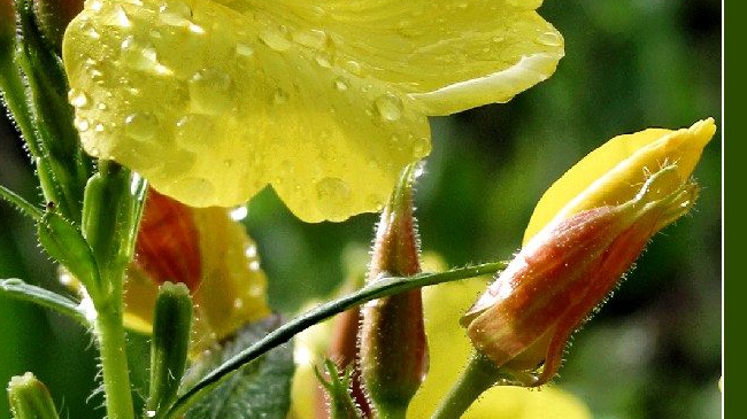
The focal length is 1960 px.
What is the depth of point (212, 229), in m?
0.158
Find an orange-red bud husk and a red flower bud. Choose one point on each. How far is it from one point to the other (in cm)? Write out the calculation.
Orange-red bud husk: at (394, 312), depth ≈ 14.5 cm
Red flower bud: at (585, 249), depth ≈ 13.3 cm
Offset in the image plane ≈ 1.4 cm
Depth offset = 14.5 − 13.3 = 1.2 cm
Total distance = √(offset in the image plane² + depth offset²) = √(1.4² + 1.2²) = 1.8 cm
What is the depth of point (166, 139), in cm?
12.1
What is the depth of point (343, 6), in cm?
14.7
